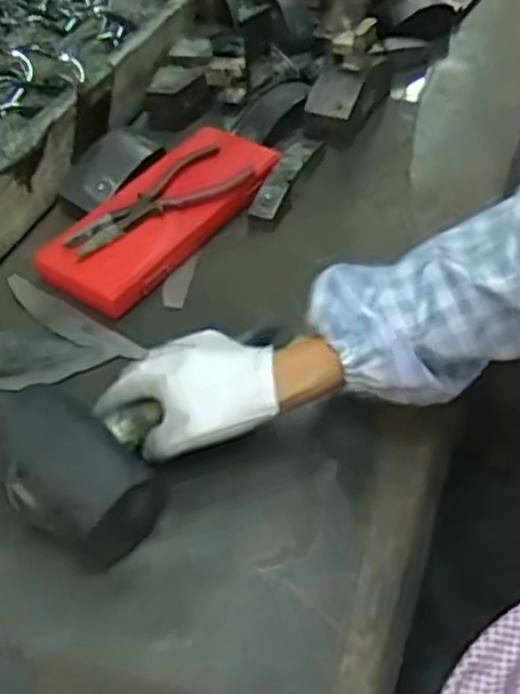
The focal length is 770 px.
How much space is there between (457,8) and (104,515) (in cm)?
90.0

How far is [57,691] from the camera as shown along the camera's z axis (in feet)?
1.445

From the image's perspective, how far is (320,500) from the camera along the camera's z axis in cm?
53.3

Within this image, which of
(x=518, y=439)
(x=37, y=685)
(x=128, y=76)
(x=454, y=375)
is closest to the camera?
(x=37, y=685)

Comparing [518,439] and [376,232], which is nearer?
[376,232]

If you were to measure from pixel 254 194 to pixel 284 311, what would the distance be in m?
0.133

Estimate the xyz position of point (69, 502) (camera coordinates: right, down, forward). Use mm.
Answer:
(-111, 90, 446)

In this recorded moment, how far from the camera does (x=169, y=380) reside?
50.7 cm

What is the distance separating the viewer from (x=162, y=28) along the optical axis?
0.899 metres

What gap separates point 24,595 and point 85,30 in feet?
2.073

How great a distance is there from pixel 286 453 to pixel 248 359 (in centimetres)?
9.1

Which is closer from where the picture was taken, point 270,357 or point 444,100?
point 270,357

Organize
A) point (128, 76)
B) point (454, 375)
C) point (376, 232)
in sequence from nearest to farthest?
point (454, 375)
point (376, 232)
point (128, 76)

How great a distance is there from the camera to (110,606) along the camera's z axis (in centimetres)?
47.5

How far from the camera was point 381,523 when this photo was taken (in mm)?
526

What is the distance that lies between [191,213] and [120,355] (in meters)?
0.162

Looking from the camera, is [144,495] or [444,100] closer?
[144,495]

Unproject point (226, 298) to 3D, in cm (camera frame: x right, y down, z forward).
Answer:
(-2.9, -4.2, 67.2)

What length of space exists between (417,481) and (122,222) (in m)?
0.332

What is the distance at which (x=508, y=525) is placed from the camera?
1.419 meters

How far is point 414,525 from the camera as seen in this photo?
20.69 inches

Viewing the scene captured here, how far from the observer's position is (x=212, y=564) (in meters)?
0.496

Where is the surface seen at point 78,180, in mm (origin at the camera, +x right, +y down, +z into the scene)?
(-177, -162, 726)
